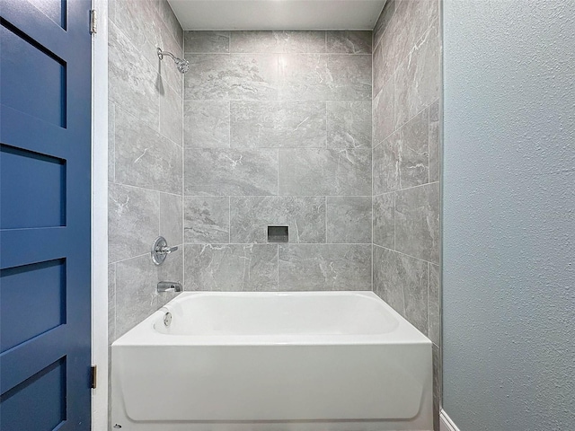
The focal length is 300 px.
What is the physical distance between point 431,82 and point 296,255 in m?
1.39

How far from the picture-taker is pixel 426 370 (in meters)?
1.33

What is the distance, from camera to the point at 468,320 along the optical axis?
1104 mm

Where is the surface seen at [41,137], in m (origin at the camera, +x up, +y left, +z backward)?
(0.25, 0.80, -0.99)

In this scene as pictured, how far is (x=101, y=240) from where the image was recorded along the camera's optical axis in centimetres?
127

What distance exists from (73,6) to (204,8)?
110cm

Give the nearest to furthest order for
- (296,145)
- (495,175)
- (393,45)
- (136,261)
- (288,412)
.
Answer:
(495,175) → (288,412) → (136,261) → (393,45) → (296,145)

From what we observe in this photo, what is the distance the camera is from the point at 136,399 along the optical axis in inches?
51.3

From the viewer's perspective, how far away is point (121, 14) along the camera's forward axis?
1412 millimetres

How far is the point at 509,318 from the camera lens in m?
0.89

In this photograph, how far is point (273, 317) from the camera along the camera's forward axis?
2172 millimetres

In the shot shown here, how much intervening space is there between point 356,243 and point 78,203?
1.73 metres

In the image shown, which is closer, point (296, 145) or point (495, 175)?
point (495, 175)

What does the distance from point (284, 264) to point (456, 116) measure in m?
1.48

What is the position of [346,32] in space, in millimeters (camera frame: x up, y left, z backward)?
(1354, -436, -2258)

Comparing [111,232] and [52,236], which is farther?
[111,232]

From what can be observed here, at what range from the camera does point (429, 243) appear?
54.4 inches

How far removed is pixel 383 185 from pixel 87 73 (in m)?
1.68

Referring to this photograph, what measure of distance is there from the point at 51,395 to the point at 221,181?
1.51 m

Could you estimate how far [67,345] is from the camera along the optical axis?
1108 mm

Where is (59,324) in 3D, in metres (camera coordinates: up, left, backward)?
(-0.39, 0.81, -1.08)

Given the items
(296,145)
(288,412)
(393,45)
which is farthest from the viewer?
(296,145)

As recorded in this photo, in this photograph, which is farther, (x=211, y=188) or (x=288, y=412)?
(x=211, y=188)
